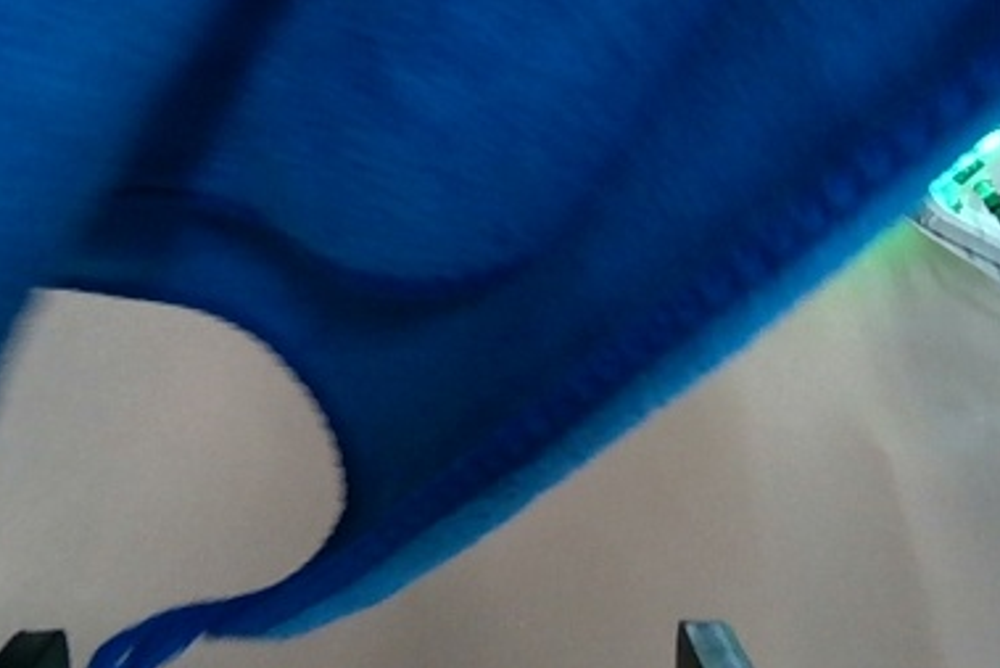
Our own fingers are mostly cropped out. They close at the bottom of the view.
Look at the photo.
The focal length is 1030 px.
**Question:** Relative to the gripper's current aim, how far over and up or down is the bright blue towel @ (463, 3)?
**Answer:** Right 1.3 cm, then up 10.0 cm

